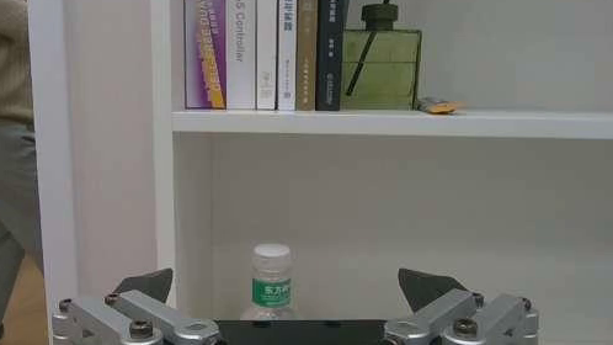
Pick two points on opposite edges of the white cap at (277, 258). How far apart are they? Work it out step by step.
True size ≈ 3.8 cm
Opposite edges: (254, 258), (291, 258)
Apparent size = 291 − 254 = 37 px
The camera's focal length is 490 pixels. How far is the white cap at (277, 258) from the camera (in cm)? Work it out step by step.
Distance from the camera = focal length × true size / apparent size = 490 × 3.8 / 37 = 50.3 cm
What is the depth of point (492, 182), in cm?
68.5
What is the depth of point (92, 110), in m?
0.702
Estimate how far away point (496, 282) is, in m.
0.709
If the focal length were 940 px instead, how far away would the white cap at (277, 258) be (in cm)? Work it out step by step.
Distance from the camera = focal length × true size / apparent size = 940 × 3.8 / 37 = 96.5 cm
